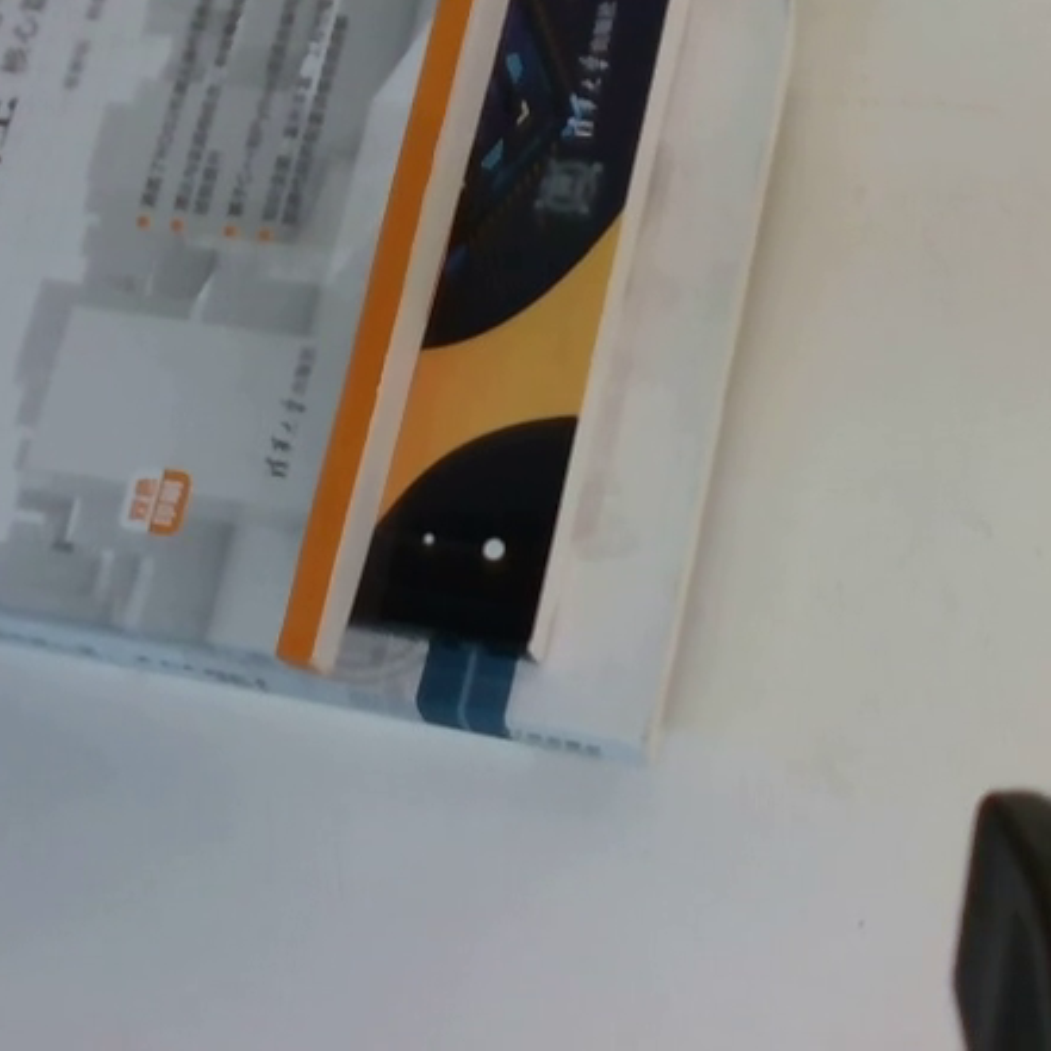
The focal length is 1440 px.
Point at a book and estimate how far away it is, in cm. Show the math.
Position in the image: (463, 568)
Edges: (444, 267), (617, 310)
Span in pixels = √((617 - 444)² + (310 - 267)²) = 178 px
Actual span ≈ 4.1 cm
Depth = focal length · actual span / span in pixels = 1440 · 4.1 / 178 = 33.2 cm
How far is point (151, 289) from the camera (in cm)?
32.4
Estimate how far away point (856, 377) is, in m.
0.350
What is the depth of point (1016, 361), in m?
0.344
